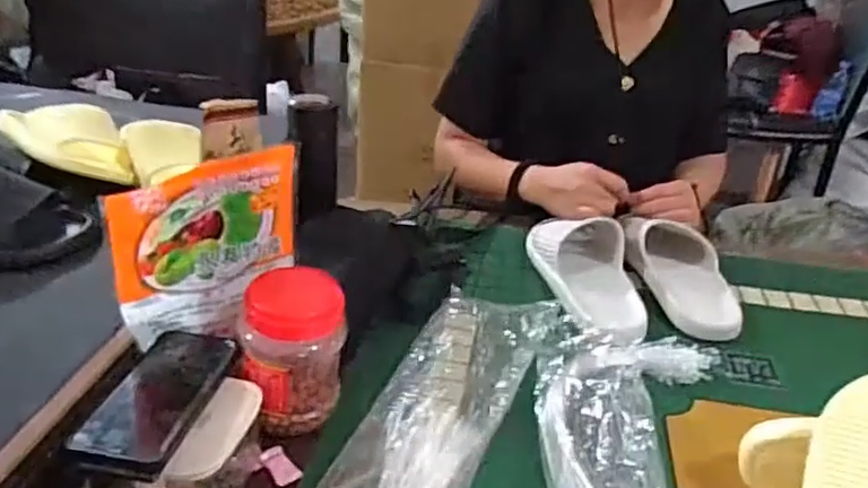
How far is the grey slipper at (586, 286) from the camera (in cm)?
88.8
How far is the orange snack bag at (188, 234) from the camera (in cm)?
66.5
